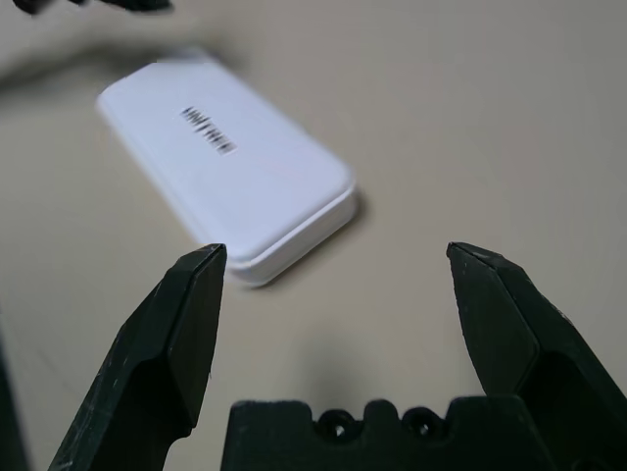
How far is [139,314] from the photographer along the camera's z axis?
8.4 cm

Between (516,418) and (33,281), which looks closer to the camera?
(516,418)

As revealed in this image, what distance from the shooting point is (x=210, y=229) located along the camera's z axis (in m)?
0.201

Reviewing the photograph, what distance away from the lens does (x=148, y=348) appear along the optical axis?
76 millimetres

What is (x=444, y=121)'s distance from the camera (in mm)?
252

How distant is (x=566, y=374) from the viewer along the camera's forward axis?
0.074 metres

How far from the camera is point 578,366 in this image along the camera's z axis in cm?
7.1

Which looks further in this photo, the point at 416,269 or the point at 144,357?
the point at 416,269

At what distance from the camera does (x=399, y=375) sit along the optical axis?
170mm

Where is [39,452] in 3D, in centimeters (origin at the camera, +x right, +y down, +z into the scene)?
(-11.9, 9.6, 16.9)

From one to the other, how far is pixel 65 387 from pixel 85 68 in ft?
0.921

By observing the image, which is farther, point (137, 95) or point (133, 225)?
point (137, 95)

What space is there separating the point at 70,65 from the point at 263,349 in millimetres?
325

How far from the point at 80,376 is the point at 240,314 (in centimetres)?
8.2

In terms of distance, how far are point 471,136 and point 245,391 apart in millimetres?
199

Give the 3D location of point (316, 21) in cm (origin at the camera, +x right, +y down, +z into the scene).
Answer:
(0.8, -18.6, 33.1)

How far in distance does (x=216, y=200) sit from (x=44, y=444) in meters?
0.137

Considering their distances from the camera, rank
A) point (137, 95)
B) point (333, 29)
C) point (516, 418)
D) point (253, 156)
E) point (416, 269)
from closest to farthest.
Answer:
point (516, 418)
point (416, 269)
point (253, 156)
point (137, 95)
point (333, 29)

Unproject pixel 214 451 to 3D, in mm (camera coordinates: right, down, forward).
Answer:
(-40, 92, 162)

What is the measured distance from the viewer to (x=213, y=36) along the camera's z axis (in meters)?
0.339

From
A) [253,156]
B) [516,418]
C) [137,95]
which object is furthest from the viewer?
[137,95]

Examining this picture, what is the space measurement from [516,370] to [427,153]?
17.8 cm

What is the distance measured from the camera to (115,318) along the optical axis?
0.201 m
